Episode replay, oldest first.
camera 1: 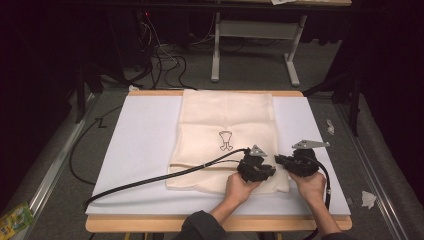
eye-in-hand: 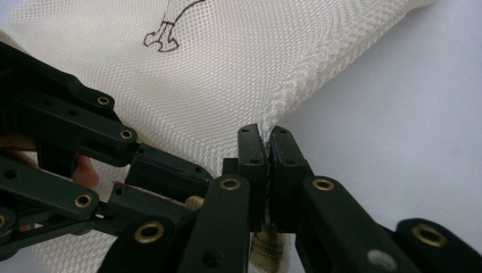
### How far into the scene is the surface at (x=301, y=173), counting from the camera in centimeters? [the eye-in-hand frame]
7.5cm

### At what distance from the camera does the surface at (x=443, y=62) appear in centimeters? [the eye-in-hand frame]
18.1cm

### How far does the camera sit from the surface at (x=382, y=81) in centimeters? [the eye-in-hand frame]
18.0cm

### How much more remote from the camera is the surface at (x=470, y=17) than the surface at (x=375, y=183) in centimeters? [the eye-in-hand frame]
5.2cm

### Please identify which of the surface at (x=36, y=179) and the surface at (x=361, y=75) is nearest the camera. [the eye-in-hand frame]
the surface at (x=36, y=179)

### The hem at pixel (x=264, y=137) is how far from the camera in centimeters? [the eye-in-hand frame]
10.1cm

